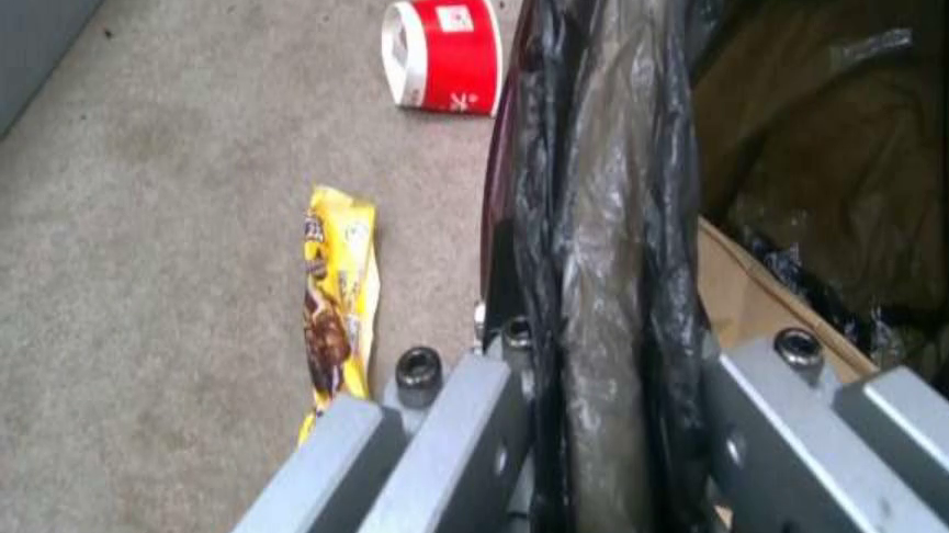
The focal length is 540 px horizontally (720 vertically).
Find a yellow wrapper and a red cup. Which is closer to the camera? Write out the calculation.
Yellow wrapper: pixel (341, 294), depth: about 48.1 cm
Red cup: pixel (440, 40), depth: about 58.2 cm
Depths: 48.1 < 58.2
Closer to the camera: yellow wrapper
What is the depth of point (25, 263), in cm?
47.5
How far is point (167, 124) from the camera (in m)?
0.585
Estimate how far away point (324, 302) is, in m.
0.456
